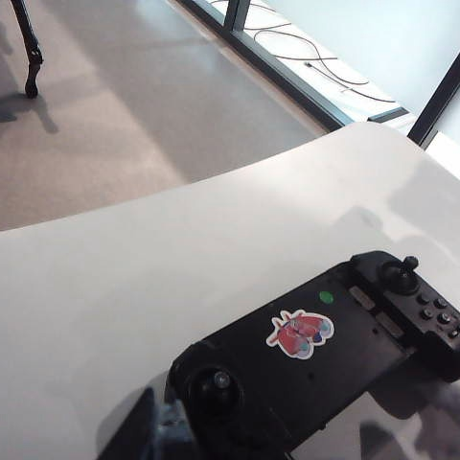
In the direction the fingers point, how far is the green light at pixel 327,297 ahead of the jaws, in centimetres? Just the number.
19.3
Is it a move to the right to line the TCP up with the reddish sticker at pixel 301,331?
yes
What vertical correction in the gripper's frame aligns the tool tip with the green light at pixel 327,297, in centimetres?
down by 11.9
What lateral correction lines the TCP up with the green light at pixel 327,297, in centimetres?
right by 10.1
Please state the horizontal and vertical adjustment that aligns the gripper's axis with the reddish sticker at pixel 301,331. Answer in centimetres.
right by 7.7 / down by 12.4
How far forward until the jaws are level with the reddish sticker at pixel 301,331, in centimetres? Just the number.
16.3
